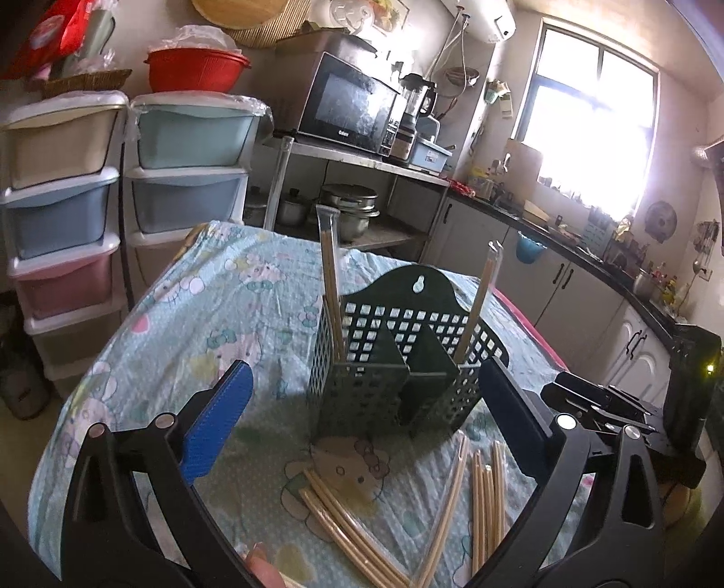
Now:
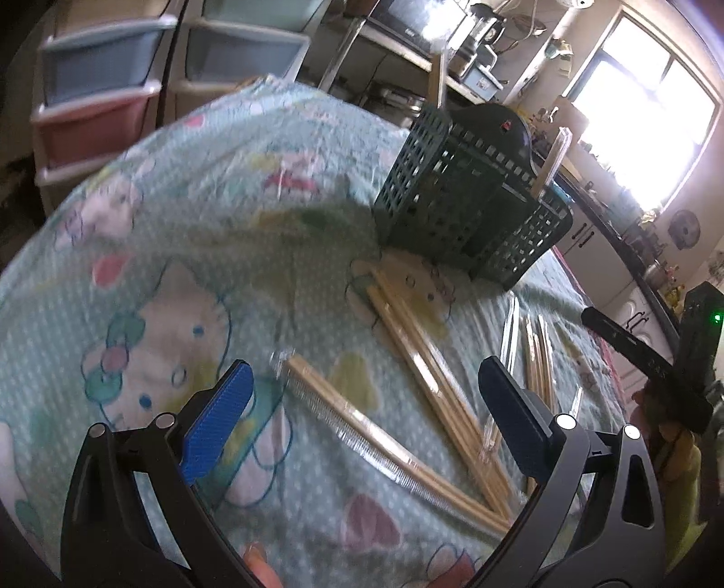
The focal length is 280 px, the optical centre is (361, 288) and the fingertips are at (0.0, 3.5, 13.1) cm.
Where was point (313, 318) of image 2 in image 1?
[258, 521]
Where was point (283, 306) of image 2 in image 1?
[234, 516]
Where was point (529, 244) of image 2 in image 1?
[463, 396]
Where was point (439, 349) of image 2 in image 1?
[367, 525]
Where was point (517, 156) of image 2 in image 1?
[440, 307]
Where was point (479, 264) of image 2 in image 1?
[416, 424]
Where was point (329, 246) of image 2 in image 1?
[265, 456]
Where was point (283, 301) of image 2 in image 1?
[233, 512]
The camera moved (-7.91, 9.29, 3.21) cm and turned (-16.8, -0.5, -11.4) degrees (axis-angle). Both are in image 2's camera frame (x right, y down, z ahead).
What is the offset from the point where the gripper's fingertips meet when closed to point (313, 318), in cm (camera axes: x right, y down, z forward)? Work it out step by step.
In image 1: (258, 521)
Lens distortion: too large to triangulate
Estimated depth: about 15.6 cm
Right of the camera = (x - centre x) * depth / focal length = (313 - 361) * 15.6 / 280 = -2.7 cm
Down from the camera = (y - centre y) * depth / focal length = (318 - 288) * 15.6 / 280 = 1.7 cm
From the fingertips = (right, down, depth) - fingertips = (-2.7, 1.7, 15.6) - (0.0, 3.5, 13.1) = (-2.7, -1.8, 2.5) cm
If I closed now, would that point be between the fingertips? no
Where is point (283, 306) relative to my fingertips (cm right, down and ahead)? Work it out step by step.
In image 1: (234, 516)
Lens distortion: too large to triangulate
Estimated depth: about 15.1 cm
Right of the camera = (x - centre x) * depth / focal length = (283 - 361) * 15.1 / 280 = -4.2 cm
Down from the camera = (y - centre y) * depth / focal length = (306 - 288) * 15.1 / 280 = 1.0 cm
From the fingertips = (right, down, depth) - fingertips = (-4.2, 1.0, 15.1) - (0.0, 3.5, 13.1) = (-4.2, -2.5, 2.0) cm
If I closed now, would that point be between the fingertips? no
